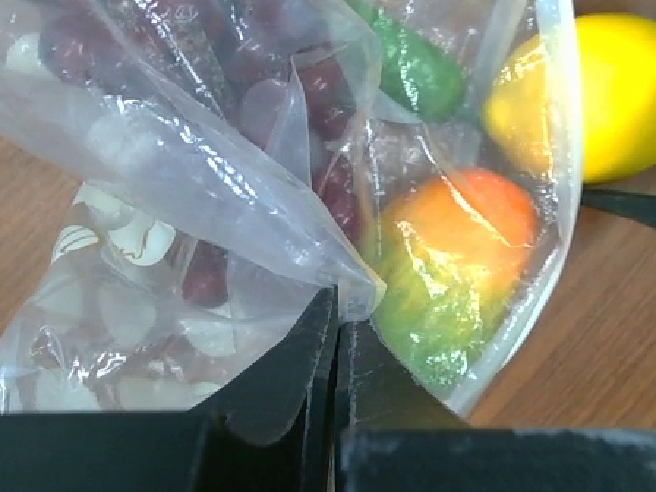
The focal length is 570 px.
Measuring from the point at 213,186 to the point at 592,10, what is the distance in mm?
200

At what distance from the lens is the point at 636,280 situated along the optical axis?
274 mm

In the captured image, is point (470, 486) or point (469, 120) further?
point (469, 120)

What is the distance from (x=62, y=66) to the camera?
6.57 inches

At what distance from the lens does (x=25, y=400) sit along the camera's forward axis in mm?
224

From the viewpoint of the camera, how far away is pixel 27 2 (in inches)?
6.74

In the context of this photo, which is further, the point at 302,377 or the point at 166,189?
the point at 166,189

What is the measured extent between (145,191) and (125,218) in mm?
53

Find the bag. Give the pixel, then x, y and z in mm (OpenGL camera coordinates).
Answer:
(191, 103), at (-37, 39, -156)

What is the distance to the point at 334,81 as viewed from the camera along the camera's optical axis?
18.3cm

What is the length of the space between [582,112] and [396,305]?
9.3 cm

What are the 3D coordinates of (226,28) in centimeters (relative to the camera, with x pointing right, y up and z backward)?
(-3.1, 6.6, -17.1)

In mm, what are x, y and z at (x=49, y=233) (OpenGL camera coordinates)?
(-113, 5, -242)

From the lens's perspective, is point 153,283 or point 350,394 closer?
point 350,394

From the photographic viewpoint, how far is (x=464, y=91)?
20.7 centimetres

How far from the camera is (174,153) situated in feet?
0.51

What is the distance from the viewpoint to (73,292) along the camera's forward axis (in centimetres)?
22.4

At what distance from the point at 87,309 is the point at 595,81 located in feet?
0.67
